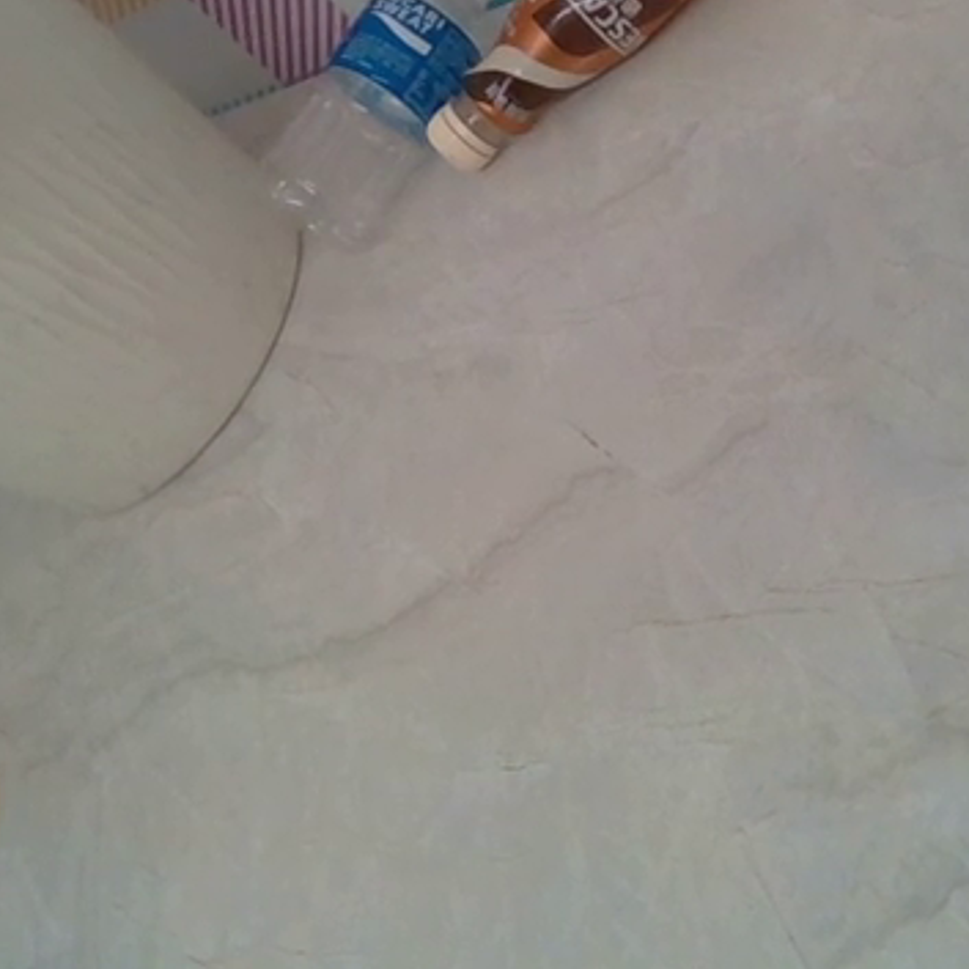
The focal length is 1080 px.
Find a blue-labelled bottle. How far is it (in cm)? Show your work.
Pixel: (347, 152)
Opposite edges: (336, 53), (430, 114)
Size in the image = √((430 - 336)² + (114 - 53)²) = 112 px
Physical size ≈ 5.3 cm
Distance from the camera = focal length × physical size / size in the image = 1080 × 5.3 / 112 = 51.1 cm
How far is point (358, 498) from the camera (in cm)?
45.4
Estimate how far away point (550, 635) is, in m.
0.364
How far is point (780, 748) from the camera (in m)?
0.300
